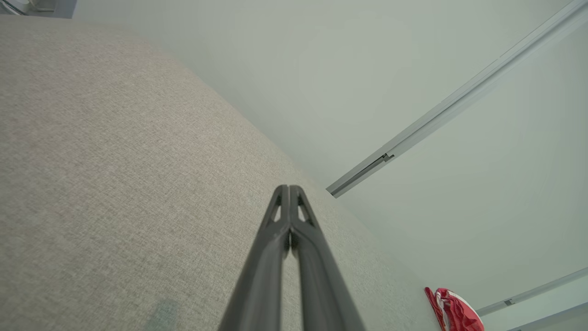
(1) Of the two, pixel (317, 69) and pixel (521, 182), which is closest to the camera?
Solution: pixel (317, 69)
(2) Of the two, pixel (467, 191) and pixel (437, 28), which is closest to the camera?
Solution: pixel (437, 28)
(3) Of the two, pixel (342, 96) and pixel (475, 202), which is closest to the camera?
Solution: pixel (342, 96)
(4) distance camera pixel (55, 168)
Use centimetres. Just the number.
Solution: 14.6
